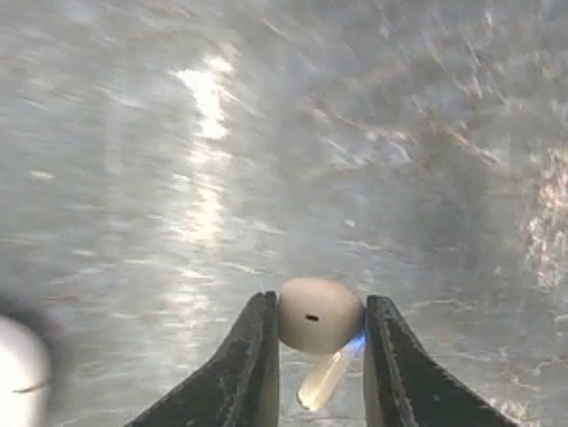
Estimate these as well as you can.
### Which is at a greater distance from the camera, the surface at [58, 343] or the surface at [429, 161]?
The surface at [58, 343] is further away.

### distance camera the surface at [391, 77]
[centimetres]
20.0cm from the camera.

### Check: the surface at [482, 20] nearer than 9.6cm to camera?
No

### For this image, determine the depth of the surface at [333, 194]. [centimetres]
It's about 21.0cm away.

### Please tell me the depth of the surface at [236, 133] as seen from the camera. [centimetres]
21.3cm or so.

